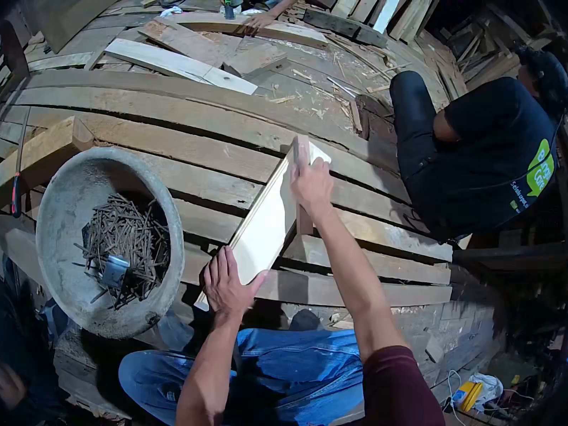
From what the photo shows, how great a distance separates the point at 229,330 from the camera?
1.181ft

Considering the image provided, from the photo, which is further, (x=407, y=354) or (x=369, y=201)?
(x=369, y=201)

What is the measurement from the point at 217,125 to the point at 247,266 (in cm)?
34.3

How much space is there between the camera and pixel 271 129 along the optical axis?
0.539 metres

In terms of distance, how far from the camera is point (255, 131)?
52.3 cm

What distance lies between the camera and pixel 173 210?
263 millimetres

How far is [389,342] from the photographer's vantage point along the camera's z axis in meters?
0.234

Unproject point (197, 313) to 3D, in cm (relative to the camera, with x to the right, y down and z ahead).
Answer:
(-21.8, 25.3, 47.8)

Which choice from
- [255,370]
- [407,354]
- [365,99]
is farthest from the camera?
[365,99]

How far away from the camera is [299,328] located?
1.483ft

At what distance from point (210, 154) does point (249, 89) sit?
257 mm

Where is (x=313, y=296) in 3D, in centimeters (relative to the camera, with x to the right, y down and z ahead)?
(7.6, 21.4, 52.5)

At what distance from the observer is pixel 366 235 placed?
0.597m

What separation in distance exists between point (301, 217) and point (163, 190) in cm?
30.5

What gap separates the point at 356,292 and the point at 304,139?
0.353 m

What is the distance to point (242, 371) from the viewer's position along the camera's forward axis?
36.8 cm

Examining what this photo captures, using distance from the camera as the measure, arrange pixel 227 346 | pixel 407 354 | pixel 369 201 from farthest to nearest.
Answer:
1. pixel 369 201
2. pixel 227 346
3. pixel 407 354

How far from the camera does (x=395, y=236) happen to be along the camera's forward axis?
2.074 ft

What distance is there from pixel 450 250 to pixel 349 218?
0.569 metres

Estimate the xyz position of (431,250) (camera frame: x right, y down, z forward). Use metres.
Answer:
(0.553, 0.140, 0.674)

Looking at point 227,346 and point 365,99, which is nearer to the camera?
point 227,346

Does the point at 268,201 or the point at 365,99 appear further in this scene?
the point at 365,99

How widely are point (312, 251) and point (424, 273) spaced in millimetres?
510
